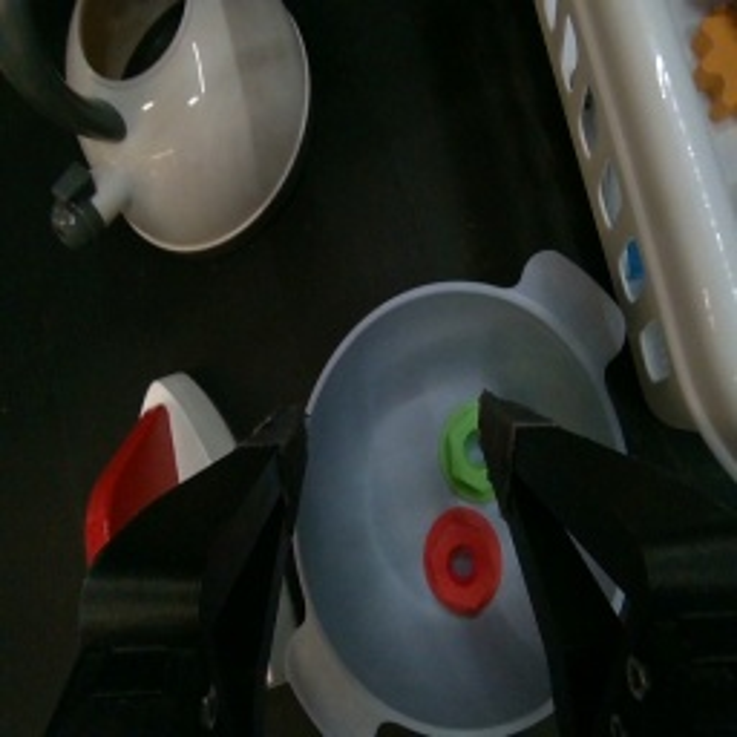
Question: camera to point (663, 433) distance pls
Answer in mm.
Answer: 215

